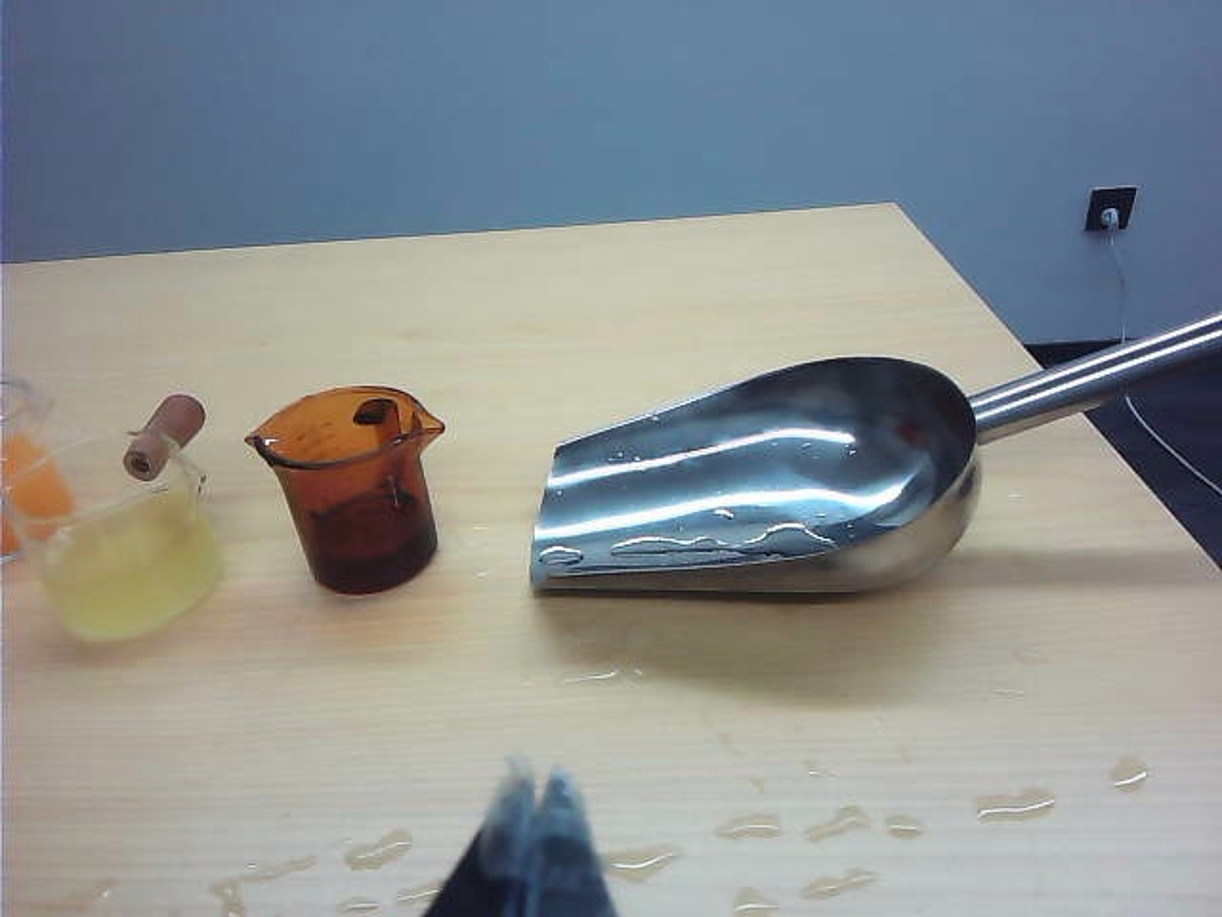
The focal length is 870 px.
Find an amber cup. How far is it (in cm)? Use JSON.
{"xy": [354, 491], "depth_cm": 30.8}
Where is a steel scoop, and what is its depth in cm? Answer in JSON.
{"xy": [766, 480], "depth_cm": 34.3}
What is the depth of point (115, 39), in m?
1.47
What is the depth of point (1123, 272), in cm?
183.5
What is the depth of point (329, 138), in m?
1.56
